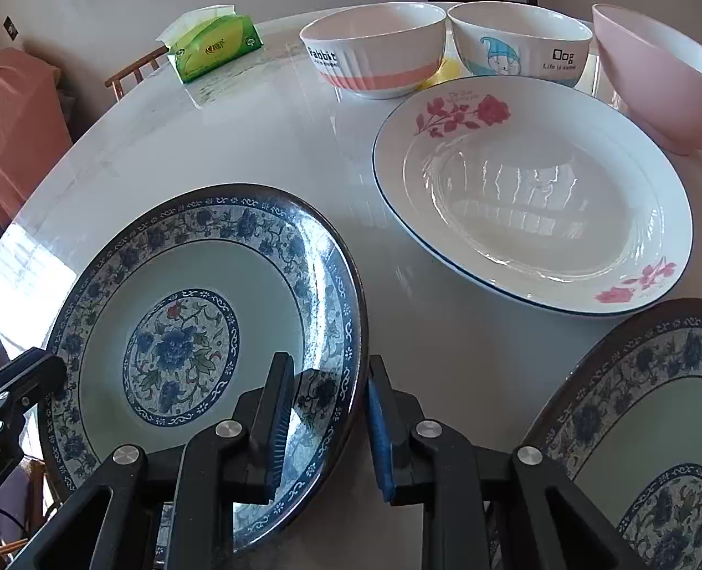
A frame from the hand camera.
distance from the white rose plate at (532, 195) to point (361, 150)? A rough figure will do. 109 mm
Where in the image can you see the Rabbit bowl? (374, 51)
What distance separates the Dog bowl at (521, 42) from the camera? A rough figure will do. 153 mm
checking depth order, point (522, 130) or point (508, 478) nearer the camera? Point (508, 478)
